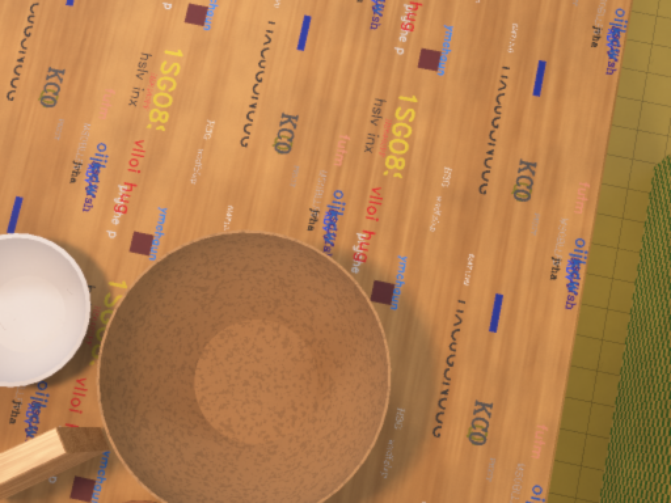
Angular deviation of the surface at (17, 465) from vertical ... 89°
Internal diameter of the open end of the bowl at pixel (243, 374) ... 17.5cm
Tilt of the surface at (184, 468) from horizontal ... 60°
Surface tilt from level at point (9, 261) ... 50°
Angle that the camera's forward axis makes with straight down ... 9°
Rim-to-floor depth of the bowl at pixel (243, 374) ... 8.8cm
